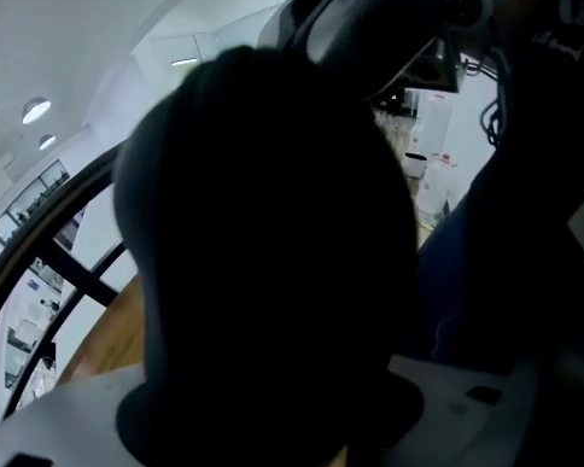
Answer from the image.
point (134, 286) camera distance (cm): 35
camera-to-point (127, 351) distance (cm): 23
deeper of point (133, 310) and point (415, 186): point (415, 186)
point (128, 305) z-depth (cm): 31
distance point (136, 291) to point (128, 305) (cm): 4
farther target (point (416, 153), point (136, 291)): point (416, 153)
